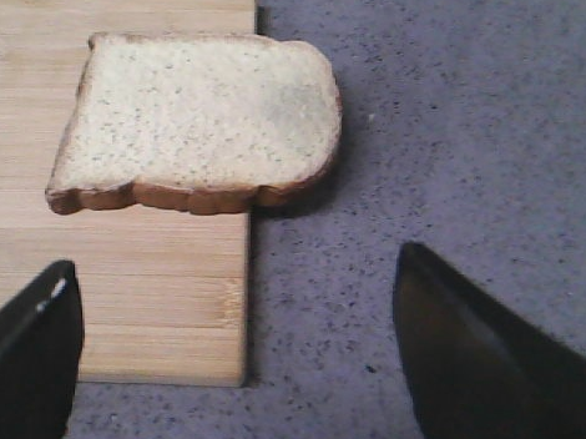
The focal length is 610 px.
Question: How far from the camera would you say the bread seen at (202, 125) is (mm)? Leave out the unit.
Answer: 306

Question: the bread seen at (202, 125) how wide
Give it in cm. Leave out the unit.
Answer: 13.6

